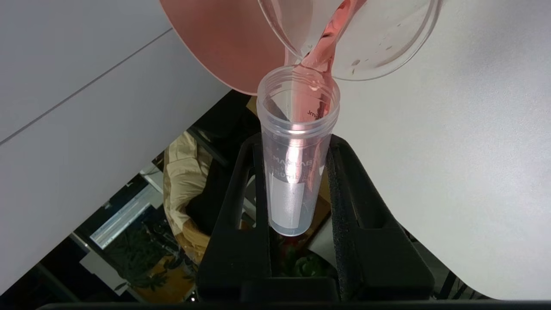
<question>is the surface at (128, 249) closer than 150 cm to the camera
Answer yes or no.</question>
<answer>No.</answer>
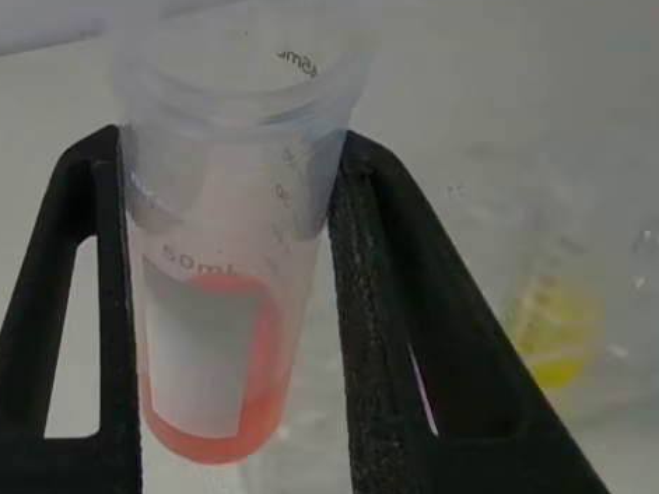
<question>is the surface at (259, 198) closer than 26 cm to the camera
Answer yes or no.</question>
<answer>Yes.</answer>
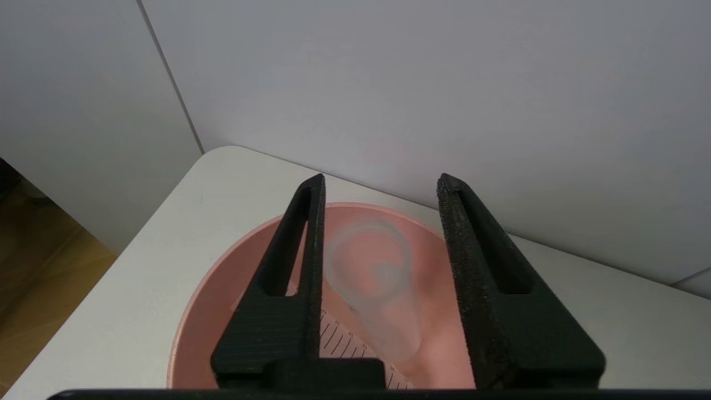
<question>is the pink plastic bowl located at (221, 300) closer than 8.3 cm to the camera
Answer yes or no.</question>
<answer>No.</answer>
